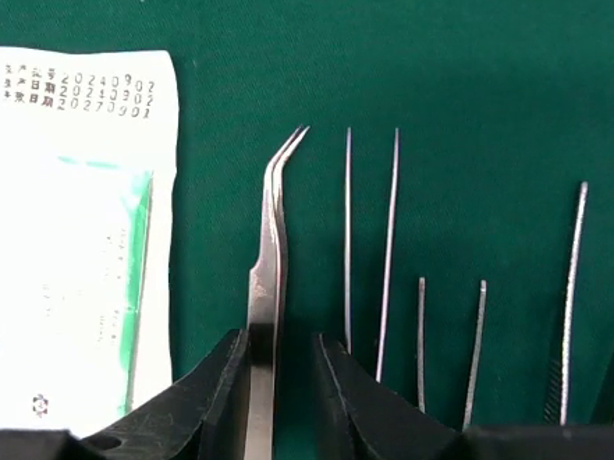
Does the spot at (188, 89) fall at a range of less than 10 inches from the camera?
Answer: yes
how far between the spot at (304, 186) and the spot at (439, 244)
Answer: I get 1.5 inches.
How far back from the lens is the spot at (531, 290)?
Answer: 5.9 inches, roughly.
